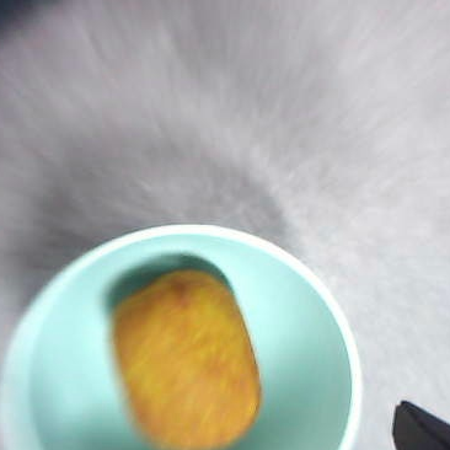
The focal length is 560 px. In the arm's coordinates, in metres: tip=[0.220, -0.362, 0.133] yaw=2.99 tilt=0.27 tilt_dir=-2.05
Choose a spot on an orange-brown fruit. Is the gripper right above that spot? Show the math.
Orange-brown fruit: at (185, 353)
Spot straight below the gripper: (175, 349)
Gap right in the image: about 0.003 m
Gap up in the image: about -0.002 m
Image right, in the arm's axes = (cos(yaw), sin(yaw)) = (cos(2.99), sin(2.99)) = (-0.989, 0.151)
Image up, in the arm's axes = (-sin(yaw), cos(yaw)) = (-0.151, -0.989)
Move = gap right * image right + gap up * image up = 0.003 * (-0.989, 0.151) + (-0.002) * (-0.151, -0.989) = (-0.003, 0.002) m
Goal = tip + move = (0.220, -0.362) + (-0.003, 0.002) = (0.217, -0.360) m
Distance to move = sqrt((-0.003)^2 + 0.002^2) = 0.004 m
Lined up (within 0.02 m)? 0.004 < 0.02, so yes
